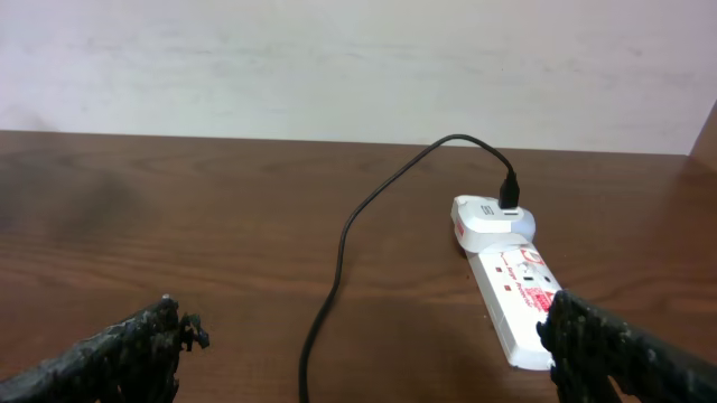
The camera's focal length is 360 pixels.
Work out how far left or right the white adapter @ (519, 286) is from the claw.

Approximately 13.9 cm right.

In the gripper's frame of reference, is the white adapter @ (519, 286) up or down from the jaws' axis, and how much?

It's 12.4 cm down.

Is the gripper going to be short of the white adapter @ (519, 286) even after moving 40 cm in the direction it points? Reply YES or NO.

NO

